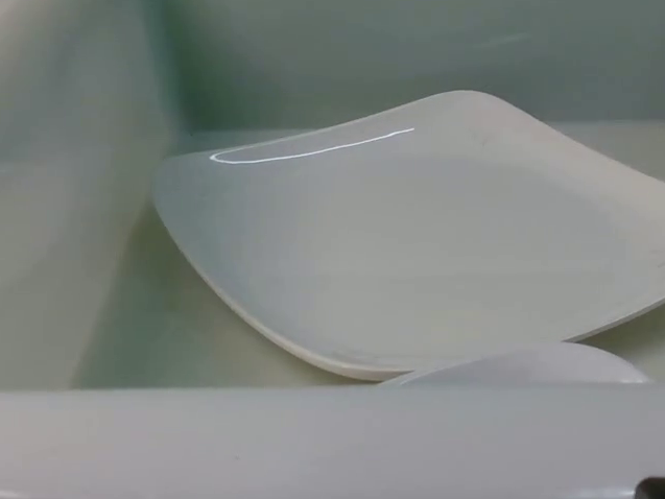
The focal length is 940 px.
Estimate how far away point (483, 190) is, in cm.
53.1
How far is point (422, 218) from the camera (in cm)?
50.3
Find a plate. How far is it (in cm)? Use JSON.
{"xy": [443, 232], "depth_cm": 49.0}
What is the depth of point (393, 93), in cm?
60.7
